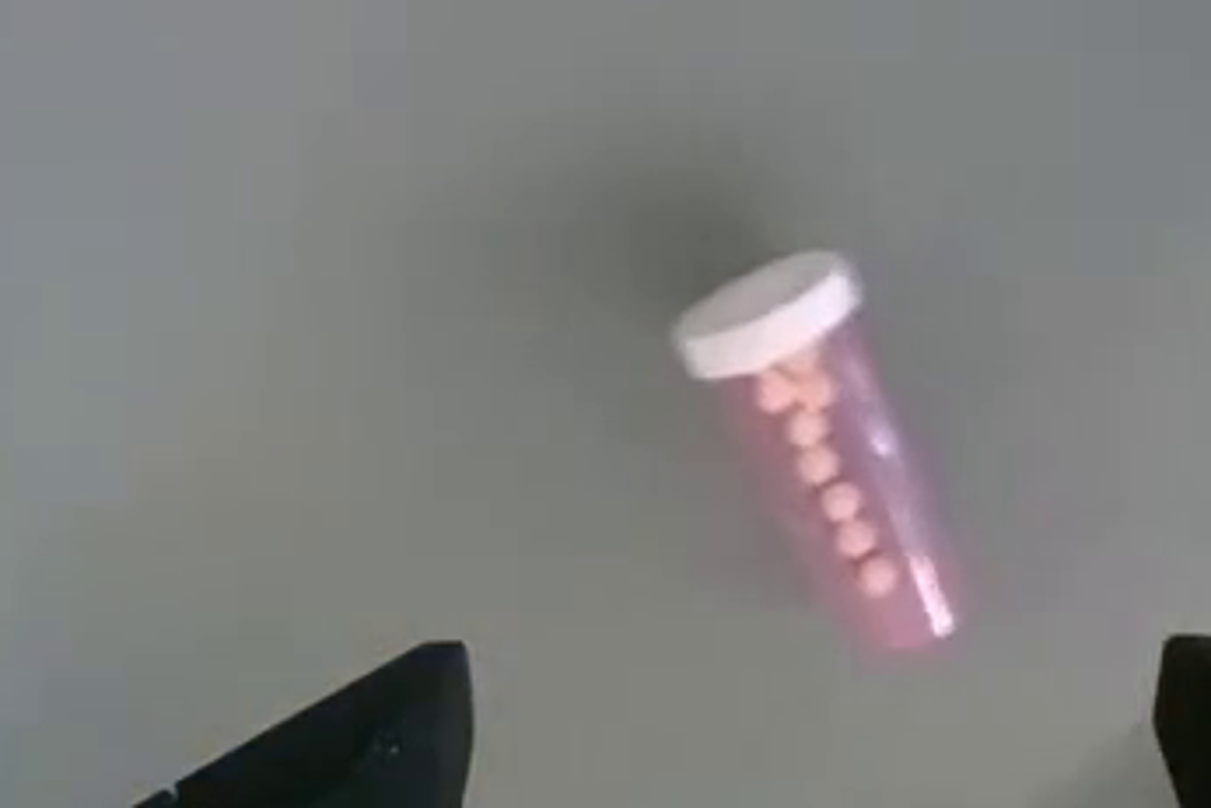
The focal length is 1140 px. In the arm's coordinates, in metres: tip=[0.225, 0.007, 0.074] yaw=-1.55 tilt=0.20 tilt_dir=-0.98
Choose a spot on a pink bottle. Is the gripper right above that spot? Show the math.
Pink bottle: at (824, 449)
Going straight down, the gripper lands at: (724, 508)
Error right in the image ≈ 0.014 m
Error up in the image ≈ 0.011 m
Image right, in the arm's axes = (cos(yaw), sin(yaw)) = (cos(-1.55), sin(-1.55)) = (0.021, -1.000)
Image up, in the arm's axes = (-sin(yaw), cos(yaw)) = (1.000, 0.021)
Move = error right × image right + error up × image up = 0.014 × (0.021, -1.000) + 0.011 × (1.000, 0.021) = (0.011, -0.014) m
Goal = tip + move = (0.225, 0.007) + (0.011, -0.014) = (0.236, -0.007) m
Distance to move = √(0.011² + (-0.014)²) = 0.018 m
Lined up (within 0.02 m)? 0.018 < 0.02, so yes
